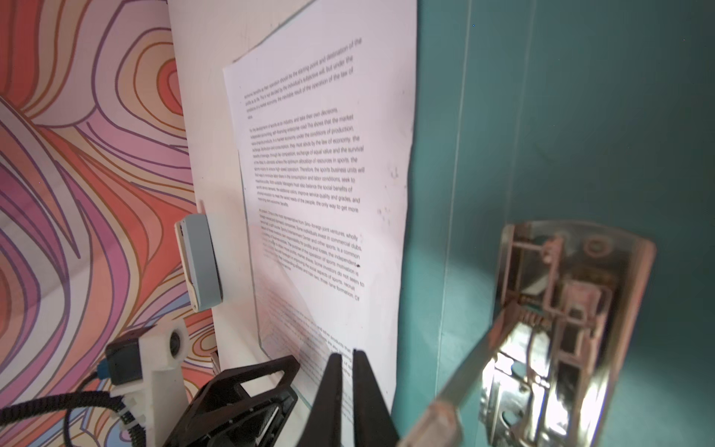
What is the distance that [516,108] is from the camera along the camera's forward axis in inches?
3.37

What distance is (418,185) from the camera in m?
0.118

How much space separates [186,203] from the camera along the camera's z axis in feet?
1.674

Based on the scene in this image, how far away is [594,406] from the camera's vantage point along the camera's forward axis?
0.263 feet

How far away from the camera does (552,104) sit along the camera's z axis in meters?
0.079

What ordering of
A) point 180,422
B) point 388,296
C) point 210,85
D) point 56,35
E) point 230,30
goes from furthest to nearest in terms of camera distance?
point 56,35, point 210,85, point 230,30, point 180,422, point 388,296

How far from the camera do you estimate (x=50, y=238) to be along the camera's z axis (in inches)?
15.56

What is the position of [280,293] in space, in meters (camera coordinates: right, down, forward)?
(-0.062, 0.065, 0.249)

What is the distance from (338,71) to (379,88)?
0.034 m

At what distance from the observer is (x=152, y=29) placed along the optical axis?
16.93 inches

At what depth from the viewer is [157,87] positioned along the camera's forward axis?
44.8cm

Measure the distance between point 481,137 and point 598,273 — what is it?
5.4 cm

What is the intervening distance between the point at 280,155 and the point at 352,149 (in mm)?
85

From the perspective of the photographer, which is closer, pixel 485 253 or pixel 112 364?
pixel 485 253

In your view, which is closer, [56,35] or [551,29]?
[551,29]

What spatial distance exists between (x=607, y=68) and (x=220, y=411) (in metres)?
0.274

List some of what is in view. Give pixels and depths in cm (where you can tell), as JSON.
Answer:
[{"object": "metal clip", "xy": [561, 309]}, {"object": "printed white sheet", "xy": [329, 174], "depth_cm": 16.5}]

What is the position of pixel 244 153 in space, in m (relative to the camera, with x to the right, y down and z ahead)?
(-0.103, -0.068, 0.262)
